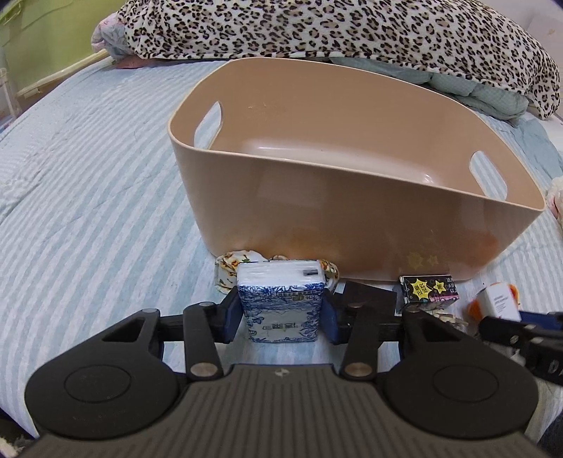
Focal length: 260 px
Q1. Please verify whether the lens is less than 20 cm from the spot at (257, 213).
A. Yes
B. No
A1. A

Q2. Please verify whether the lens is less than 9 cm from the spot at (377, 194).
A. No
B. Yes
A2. A

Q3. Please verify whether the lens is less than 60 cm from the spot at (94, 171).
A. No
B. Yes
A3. B

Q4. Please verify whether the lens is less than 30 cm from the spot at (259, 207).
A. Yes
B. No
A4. A

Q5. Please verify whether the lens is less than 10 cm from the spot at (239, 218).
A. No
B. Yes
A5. A

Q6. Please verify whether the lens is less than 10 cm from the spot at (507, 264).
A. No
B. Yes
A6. A

